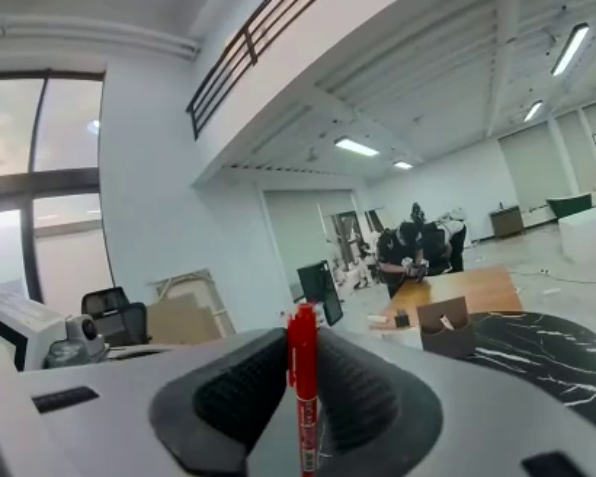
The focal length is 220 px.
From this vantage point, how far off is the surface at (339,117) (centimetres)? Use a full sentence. The surface at (339,117) has a depth from the camera of 241.9 cm.
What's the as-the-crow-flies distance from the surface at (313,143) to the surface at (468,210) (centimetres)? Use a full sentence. The estimated distance from the surface at (468,210) to the surface at (313,143) is 483.1 cm.
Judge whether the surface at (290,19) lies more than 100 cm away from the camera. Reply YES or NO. YES
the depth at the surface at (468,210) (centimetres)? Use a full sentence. The estimated depth of the surface at (468,210) from the camera is 509.7 cm.
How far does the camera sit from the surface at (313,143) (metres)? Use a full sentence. The range from the camera to the surface at (313,143) is 3.392 m.
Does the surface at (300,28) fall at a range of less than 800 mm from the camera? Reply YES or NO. NO
